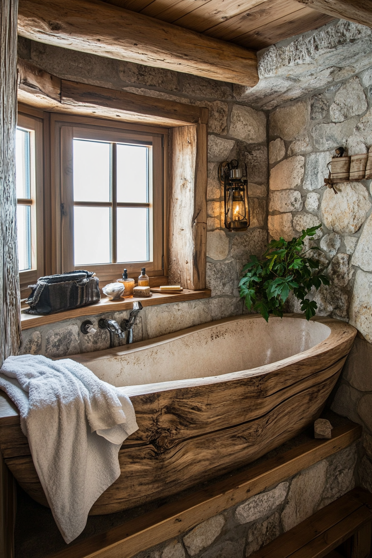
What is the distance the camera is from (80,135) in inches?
88.2

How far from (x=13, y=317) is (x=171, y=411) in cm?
73

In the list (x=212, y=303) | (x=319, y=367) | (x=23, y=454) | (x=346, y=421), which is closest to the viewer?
(x=23, y=454)

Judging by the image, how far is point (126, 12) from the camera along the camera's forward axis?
182cm

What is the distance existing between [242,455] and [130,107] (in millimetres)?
1857

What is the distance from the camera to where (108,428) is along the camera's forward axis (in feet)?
3.92

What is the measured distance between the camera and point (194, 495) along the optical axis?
4.94 ft

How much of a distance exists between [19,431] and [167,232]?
1.77 metres

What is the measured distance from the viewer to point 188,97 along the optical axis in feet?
7.81

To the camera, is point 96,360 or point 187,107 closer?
point 96,360

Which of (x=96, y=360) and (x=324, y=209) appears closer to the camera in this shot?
(x=96, y=360)

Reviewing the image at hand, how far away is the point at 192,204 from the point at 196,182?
0.47ft

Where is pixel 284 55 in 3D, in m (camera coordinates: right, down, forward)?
(0.53, -1.21, 2.10)

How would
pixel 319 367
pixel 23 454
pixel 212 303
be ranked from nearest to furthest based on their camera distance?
pixel 23 454 → pixel 319 367 → pixel 212 303

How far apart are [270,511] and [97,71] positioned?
2298 millimetres

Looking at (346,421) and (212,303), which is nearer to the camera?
(346,421)

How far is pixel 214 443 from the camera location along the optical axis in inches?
58.8

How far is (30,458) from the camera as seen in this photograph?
1.15m

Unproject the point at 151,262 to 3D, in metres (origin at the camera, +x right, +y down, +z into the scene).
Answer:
(-0.23, -0.11, 2.64)

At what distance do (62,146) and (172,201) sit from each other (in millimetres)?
783

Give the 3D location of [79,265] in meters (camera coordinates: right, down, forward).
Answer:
(-0.64, -0.08, 2.34)

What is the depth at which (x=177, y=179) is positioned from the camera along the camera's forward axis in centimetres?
257

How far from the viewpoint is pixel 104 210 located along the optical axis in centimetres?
241
